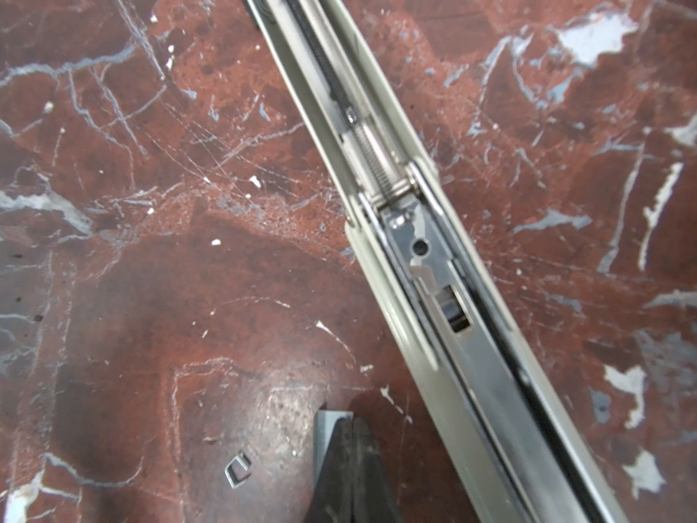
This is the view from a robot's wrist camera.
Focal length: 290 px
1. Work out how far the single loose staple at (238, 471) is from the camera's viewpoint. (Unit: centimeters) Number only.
10.3
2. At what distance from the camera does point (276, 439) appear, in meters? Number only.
0.102
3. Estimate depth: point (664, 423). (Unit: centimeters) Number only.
8.4
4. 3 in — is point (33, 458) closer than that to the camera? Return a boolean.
False
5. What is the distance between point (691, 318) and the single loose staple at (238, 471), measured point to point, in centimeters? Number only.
14.9
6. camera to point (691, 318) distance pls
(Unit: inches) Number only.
3.4
